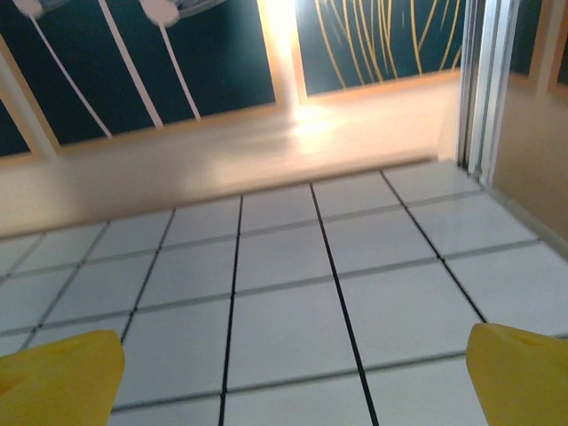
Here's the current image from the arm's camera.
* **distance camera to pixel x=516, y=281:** 29.2 cm.
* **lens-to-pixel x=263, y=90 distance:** 46.8 cm.
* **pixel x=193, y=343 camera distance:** 29.5 cm.
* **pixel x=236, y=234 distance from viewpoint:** 42.6 cm.
